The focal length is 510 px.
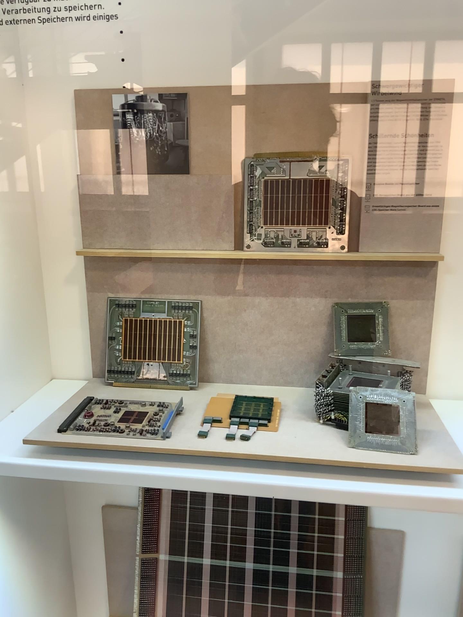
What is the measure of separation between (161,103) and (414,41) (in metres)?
0.47

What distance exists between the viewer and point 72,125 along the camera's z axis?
3.60 ft

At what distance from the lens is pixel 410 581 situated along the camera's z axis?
120cm

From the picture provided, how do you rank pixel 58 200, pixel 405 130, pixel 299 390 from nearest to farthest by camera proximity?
1. pixel 405 130
2. pixel 299 390
3. pixel 58 200

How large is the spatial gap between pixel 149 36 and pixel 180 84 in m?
0.11

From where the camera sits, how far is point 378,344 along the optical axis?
0.95m

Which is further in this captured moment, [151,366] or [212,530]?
[212,530]

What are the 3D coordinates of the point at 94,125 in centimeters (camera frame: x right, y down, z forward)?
(-28, -36, 104)

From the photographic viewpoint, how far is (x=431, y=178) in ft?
2.77

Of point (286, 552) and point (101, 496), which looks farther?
point (101, 496)

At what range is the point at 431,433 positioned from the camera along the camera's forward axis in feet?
2.81

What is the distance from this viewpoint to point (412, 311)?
38.1 inches

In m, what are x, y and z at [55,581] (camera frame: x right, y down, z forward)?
(-0.43, 0.68, 1.26)

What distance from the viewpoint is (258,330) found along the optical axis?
3.38 feet

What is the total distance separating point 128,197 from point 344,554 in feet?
2.98

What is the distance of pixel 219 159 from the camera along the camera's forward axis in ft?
3.36

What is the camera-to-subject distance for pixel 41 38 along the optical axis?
40.7 inches

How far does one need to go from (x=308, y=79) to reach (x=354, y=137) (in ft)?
0.56

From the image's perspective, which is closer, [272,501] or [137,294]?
[137,294]

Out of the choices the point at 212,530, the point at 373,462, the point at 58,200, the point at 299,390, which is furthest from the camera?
the point at 212,530

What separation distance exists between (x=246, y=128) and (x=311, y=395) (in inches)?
21.4

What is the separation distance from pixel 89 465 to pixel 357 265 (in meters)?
0.58

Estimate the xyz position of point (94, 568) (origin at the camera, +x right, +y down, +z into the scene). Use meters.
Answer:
(-0.35, 0.68, 1.30)
